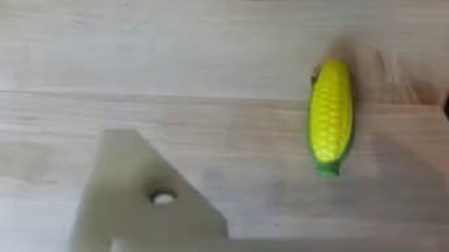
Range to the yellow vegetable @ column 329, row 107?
360 millimeters
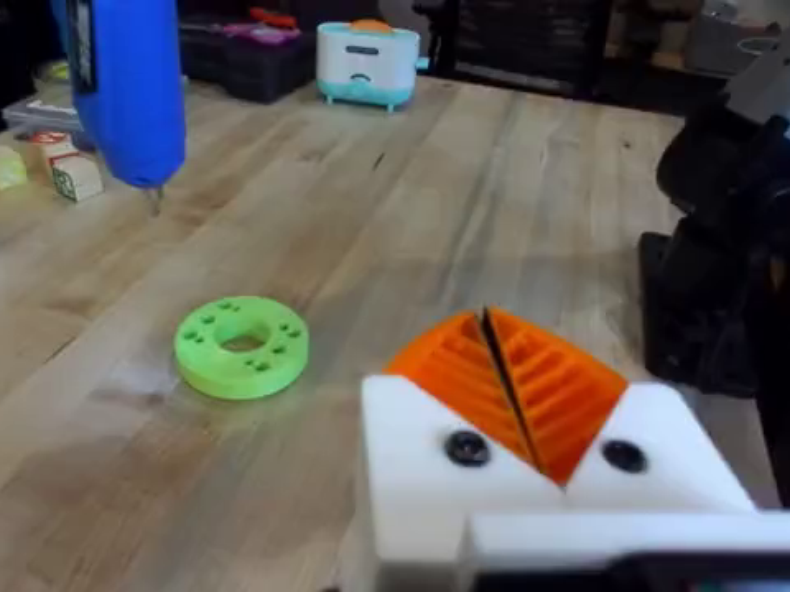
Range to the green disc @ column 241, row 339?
419 millimeters
